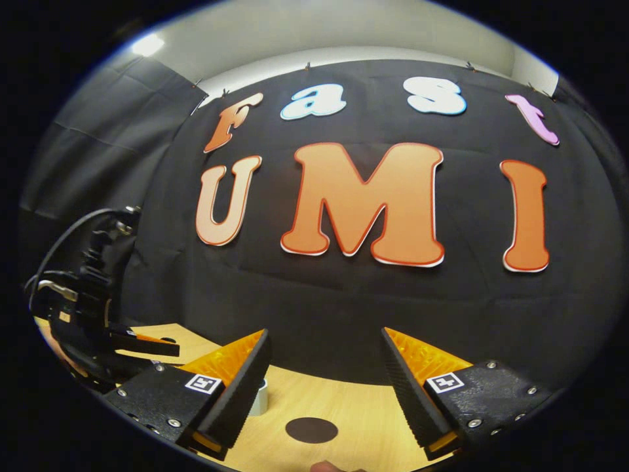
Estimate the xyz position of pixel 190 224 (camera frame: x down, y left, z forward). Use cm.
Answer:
(-5.1, 45.8, 67.8)

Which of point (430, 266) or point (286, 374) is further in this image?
point (286, 374)

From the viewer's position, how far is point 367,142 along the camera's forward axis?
17.72 inches

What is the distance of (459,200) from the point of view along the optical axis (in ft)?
1.153

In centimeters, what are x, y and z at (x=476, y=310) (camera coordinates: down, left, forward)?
(17.6, -34.1, 31.6)

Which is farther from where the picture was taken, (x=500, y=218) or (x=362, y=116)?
(x=362, y=116)

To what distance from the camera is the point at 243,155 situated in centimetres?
61.6

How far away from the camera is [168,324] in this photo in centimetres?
59.7

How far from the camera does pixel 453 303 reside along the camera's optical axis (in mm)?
340

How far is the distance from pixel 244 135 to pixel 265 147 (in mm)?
164

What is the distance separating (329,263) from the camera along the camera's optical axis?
450 millimetres

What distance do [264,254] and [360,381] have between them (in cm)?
45.0

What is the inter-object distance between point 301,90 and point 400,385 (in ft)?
2.869

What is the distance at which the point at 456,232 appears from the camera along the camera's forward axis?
35.0cm

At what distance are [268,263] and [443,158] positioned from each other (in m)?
0.503

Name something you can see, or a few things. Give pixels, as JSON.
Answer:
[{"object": "dark round coaster", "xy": [311, 430]}, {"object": "cup", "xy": [261, 398]}]

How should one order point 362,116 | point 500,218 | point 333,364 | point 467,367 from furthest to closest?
point 362,116 → point 333,364 → point 500,218 → point 467,367

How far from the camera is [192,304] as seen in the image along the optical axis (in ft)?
2.014
